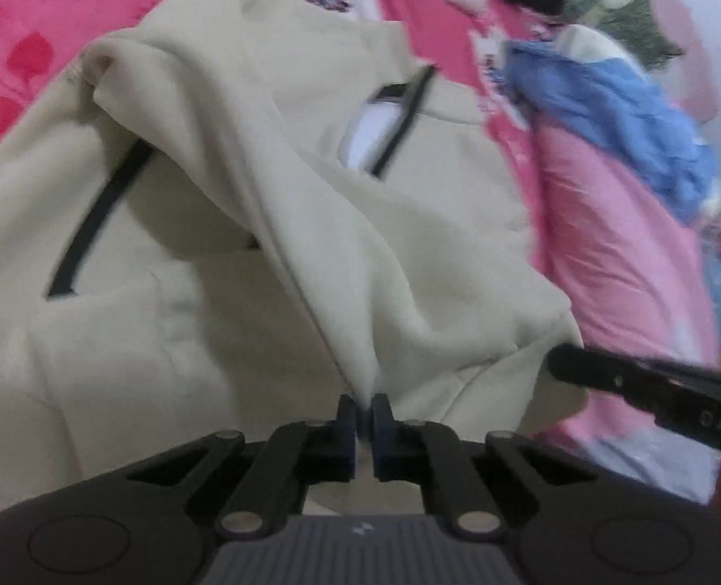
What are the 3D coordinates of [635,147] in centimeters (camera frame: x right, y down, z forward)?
(40.7, -22.1, 46.1)

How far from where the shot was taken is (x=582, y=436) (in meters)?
0.36

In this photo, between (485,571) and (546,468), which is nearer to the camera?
(485,571)

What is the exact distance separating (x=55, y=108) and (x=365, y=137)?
0.755ft

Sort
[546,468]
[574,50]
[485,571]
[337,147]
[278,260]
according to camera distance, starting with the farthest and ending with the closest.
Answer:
1. [574,50]
2. [337,147]
3. [278,260]
4. [546,468]
5. [485,571]

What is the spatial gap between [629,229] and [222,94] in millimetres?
482

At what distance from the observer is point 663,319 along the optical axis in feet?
1.27

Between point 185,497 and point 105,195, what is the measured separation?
7.06 inches

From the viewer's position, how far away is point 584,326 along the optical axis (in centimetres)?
42.5

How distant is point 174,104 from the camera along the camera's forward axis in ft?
0.50

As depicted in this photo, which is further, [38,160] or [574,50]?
[574,50]

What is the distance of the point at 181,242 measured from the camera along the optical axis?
0.19 m

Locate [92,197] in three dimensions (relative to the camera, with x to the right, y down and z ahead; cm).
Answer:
(-14.1, -5.2, 17.1)

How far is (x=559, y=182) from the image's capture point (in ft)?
1.62

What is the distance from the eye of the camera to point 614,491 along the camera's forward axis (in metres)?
0.06

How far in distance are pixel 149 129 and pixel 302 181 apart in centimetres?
8.2

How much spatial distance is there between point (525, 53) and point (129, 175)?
2.071ft

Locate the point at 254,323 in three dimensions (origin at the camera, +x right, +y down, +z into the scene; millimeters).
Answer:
(-52, 15, 189)

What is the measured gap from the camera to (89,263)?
0.17 meters

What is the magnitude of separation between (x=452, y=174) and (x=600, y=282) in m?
0.23

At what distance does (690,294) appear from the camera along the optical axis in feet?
1.31

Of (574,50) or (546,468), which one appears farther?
(574,50)

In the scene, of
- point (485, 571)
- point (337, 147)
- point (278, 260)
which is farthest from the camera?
point (337, 147)
